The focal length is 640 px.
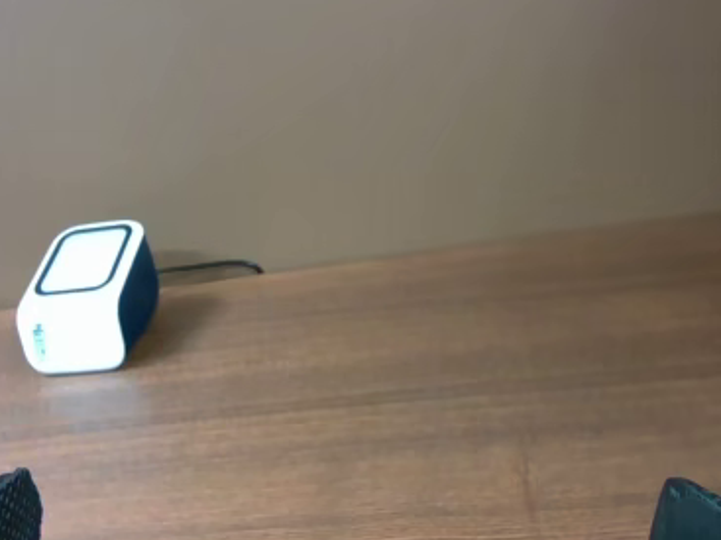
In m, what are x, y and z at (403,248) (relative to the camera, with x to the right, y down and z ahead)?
(0.043, -0.022, 0.638)

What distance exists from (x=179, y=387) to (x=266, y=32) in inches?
12.10

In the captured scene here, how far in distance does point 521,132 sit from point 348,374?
28.4 centimetres

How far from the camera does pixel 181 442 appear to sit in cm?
41.6

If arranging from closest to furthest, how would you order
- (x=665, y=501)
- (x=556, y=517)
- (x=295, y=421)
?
1. (x=665, y=501)
2. (x=556, y=517)
3. (x=295, y=421)

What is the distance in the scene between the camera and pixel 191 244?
0.636 meters

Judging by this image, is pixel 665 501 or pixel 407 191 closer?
pixel 665 501

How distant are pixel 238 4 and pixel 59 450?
37.9 centimetres

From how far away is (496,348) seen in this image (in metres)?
0.464

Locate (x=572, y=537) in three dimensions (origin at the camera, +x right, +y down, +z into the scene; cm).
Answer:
(10.2, 12.9, 30.8)

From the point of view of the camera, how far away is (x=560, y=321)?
0.486 meters

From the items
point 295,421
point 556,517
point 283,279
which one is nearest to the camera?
point 556,517

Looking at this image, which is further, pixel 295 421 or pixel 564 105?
pixel 564 105

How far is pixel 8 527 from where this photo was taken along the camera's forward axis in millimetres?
85

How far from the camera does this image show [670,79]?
0.567 meters

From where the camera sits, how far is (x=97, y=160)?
0.597m

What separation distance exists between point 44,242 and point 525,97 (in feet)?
1.598

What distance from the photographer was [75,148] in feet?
1.942

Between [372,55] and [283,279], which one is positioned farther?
[283,279]

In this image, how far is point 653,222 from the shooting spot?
0.623 metres

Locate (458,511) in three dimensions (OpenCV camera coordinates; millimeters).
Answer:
(51, 125, 331)

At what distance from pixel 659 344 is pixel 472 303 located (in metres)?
0.146

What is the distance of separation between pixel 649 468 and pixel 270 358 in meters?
0.276
